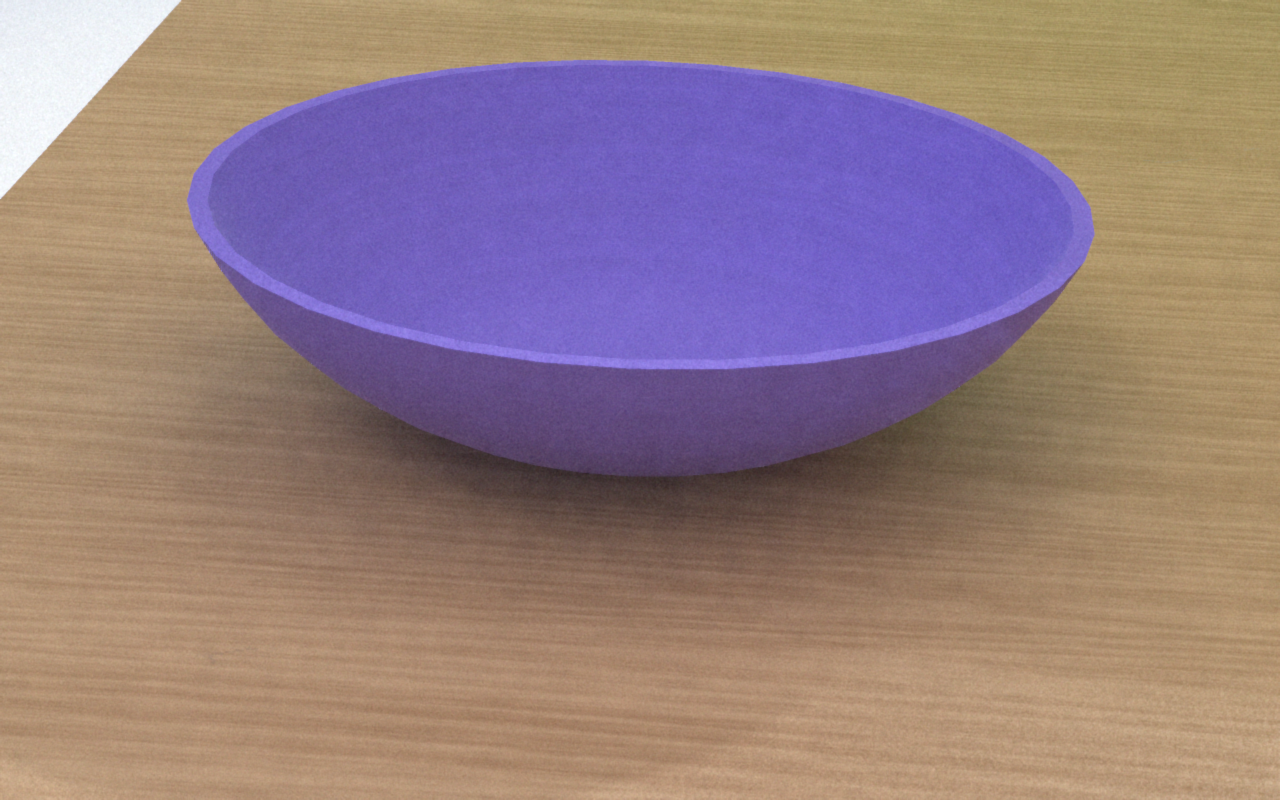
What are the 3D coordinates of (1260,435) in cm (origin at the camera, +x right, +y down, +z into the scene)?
(9.6, 0.5, 39.9)

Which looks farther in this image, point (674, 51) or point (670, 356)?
point (674, 51)

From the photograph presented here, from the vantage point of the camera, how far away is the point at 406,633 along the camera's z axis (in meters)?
0.33

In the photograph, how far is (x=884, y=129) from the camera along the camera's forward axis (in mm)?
439

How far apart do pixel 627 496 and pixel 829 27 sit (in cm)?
25.2

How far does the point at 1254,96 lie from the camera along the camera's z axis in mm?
561

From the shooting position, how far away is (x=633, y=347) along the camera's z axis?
1.351 ft

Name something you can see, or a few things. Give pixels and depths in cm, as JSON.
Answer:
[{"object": "bowl", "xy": [639, 256], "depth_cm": 44.2}]

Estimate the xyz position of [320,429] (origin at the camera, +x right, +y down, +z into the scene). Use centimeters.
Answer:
(-4.8, 0.4, 38.9)

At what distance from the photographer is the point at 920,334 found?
0.34 m

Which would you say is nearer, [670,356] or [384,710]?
[384,710]

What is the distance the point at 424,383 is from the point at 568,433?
0.02 m

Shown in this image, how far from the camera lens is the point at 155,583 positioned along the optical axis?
344mm

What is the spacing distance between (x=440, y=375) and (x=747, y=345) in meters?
0.09

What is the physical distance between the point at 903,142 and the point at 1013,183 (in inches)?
1.10

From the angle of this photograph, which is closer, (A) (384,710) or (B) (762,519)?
(A) (384,710)

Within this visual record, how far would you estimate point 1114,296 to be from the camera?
17.72 inches

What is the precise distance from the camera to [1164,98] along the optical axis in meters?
0.56
